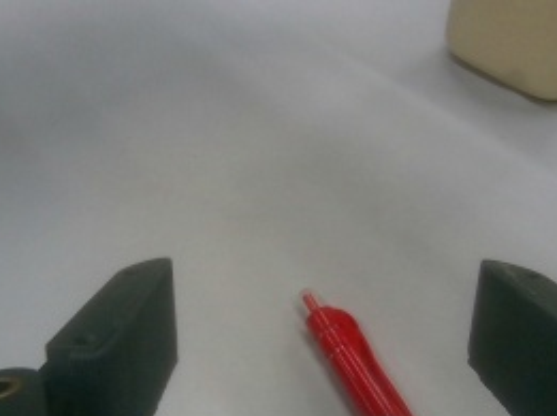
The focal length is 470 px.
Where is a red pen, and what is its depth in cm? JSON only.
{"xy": [380, 406], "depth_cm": 14.6}
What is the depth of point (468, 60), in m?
0.247
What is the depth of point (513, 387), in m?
0.085
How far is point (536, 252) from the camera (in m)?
0.185
